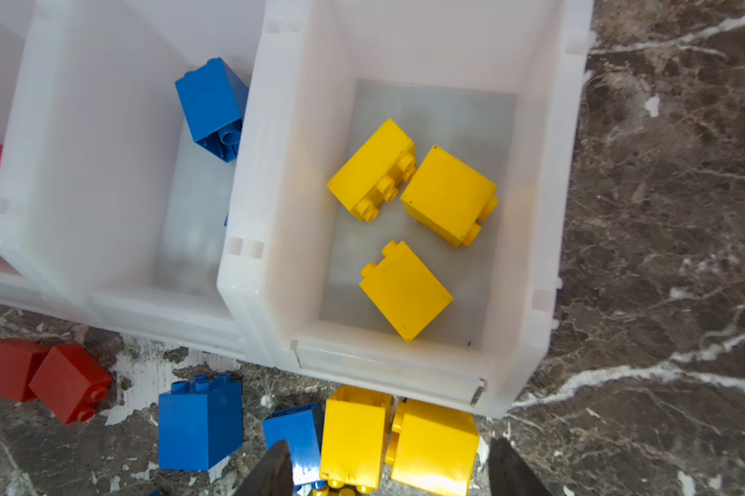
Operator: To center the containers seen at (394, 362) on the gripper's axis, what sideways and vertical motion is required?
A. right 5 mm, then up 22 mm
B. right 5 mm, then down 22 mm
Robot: B.
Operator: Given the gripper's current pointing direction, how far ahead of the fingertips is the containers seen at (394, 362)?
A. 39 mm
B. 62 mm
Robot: B.
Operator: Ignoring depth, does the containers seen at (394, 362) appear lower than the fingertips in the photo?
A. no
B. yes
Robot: A.
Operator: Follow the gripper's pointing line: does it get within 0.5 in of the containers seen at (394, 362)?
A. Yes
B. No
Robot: B.
